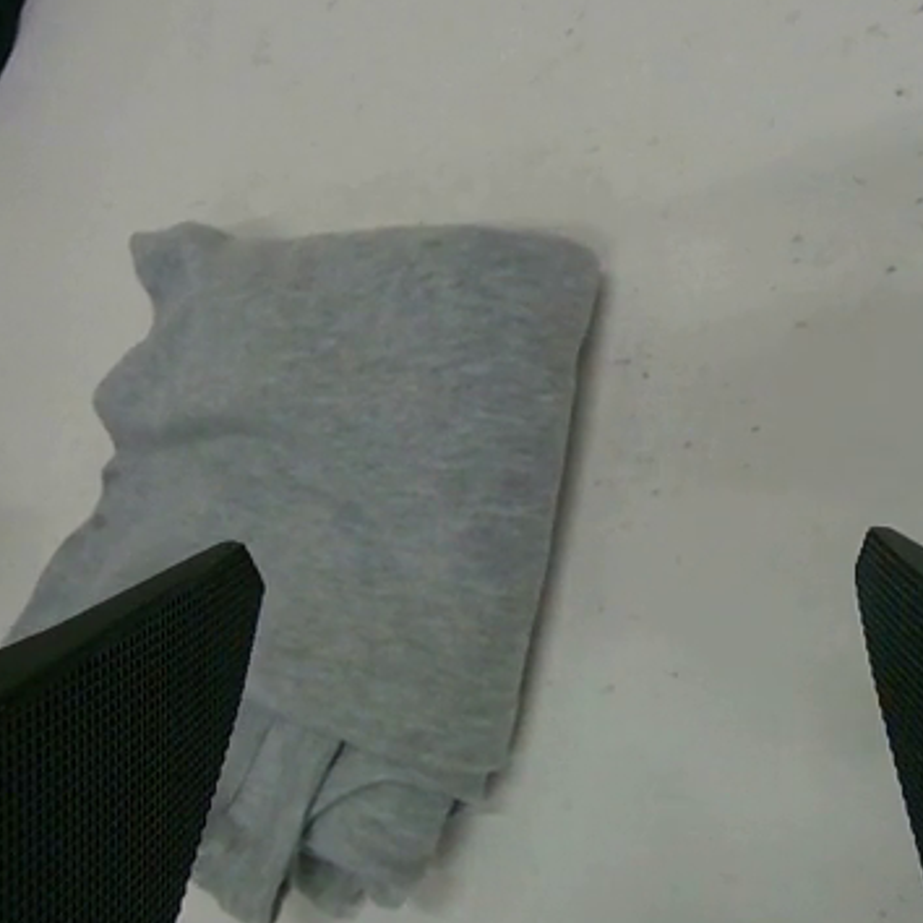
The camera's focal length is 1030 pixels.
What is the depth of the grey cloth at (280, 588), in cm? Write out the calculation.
True size ~ 18.8 cm
Opposite edges: (218, 898), (352, 236)
Size in the image = sqrt((352 - 218)**2 + (898 - 236)**2) = 675 px
Distance from the camera = focal length * true size / size in the image = 1030 * 18.8 / 675 = 28.7 cm
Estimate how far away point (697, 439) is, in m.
0.26
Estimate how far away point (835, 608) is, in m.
0.23
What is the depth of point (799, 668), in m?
0.23
